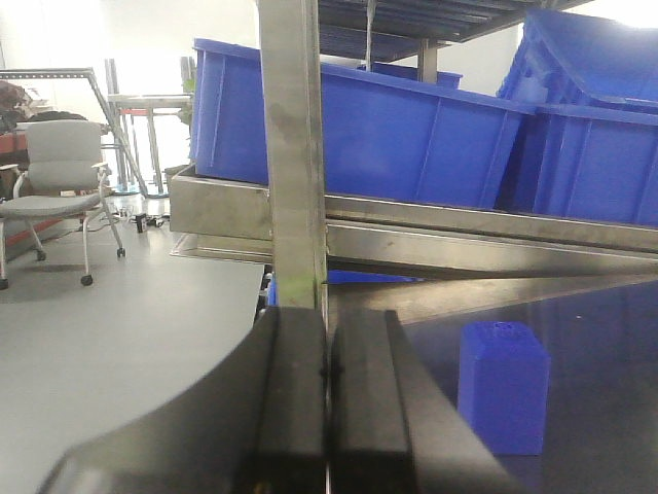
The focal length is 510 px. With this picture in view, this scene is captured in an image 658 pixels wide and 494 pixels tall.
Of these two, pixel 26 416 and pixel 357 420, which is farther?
pixel 26 416

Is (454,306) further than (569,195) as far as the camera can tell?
No

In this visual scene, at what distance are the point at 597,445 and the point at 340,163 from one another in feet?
1.482

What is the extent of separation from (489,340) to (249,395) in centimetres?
27.8

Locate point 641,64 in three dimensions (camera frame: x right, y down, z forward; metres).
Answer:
(0.589, -0.292, 0.928)

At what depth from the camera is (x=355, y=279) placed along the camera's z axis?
25.32 inches

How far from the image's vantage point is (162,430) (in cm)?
6.8

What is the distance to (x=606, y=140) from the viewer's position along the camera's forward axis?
0.668 m

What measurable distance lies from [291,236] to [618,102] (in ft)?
1.479

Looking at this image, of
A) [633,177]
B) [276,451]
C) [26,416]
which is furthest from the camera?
[26,416]

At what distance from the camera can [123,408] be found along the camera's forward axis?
1.515 meters

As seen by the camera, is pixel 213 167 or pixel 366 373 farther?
pixel 213 167

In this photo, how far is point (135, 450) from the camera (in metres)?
0.062

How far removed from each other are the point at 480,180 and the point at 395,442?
70.8 centimetres

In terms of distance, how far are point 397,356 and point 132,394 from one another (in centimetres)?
166.0

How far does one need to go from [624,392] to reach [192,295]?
2110mm

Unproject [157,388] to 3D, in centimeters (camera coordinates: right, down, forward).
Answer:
(-49.5, 51.1, 161.5)

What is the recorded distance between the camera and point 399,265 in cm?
62.9

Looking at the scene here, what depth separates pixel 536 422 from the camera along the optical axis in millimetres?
321

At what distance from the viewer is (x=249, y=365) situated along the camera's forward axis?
0.287 feet

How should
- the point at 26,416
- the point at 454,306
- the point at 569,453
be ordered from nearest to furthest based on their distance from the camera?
the point at 569,453 < the point at 454,306 < the point at 26,416

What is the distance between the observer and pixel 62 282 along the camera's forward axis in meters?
2.509

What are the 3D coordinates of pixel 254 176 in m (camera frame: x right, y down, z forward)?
(-0.080, -0.065, 0.669)
